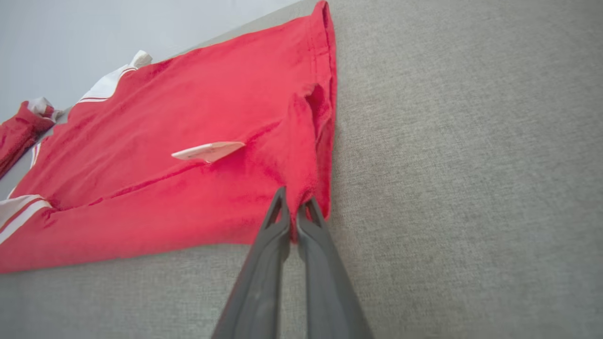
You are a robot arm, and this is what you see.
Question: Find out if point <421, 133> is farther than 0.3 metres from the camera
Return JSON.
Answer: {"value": false}

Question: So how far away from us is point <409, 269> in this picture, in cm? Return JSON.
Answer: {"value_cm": 11.3}

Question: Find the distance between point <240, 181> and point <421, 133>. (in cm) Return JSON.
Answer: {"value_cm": 12.3}

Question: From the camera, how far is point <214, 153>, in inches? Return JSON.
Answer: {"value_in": 6.6}

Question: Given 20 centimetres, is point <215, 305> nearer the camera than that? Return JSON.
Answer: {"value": true}

